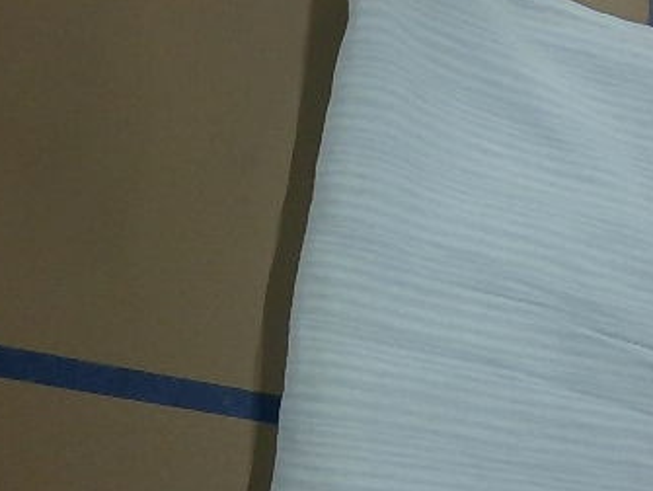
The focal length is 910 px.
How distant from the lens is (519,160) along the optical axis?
14.65 inches

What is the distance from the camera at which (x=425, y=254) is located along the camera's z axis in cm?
35.1

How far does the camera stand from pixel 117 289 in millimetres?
316

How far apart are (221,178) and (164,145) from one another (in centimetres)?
2.3

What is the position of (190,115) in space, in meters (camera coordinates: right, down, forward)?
(-0.050, -0.048, 0.335)

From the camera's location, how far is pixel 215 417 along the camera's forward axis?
1.041 feet

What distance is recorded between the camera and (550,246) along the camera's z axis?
1.205 ft

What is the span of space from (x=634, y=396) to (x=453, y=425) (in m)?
0.082

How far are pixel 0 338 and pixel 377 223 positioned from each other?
0.453ft

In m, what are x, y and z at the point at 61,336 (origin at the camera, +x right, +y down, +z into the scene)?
(-0.087, 0.030, 0.308)

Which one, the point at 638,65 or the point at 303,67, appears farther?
the point at 638,65

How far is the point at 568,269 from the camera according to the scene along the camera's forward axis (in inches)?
14.47

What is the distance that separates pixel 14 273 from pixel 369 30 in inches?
6.42

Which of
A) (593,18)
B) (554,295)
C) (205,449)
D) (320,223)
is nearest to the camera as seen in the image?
(205,449)

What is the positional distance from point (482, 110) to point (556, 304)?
8.6cm

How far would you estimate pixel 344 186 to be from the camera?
346 millimetres

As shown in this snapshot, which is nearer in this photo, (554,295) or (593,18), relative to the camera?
(554,295)

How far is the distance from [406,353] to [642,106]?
0.527 ft

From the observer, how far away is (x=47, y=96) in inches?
12.65

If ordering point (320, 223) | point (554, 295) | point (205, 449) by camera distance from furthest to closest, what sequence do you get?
point (554, 295)
point (320, 223)
point (205, 449)

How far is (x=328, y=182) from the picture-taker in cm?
34.5

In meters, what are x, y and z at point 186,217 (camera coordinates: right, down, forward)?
(-0.050, -0.010, 0.327)
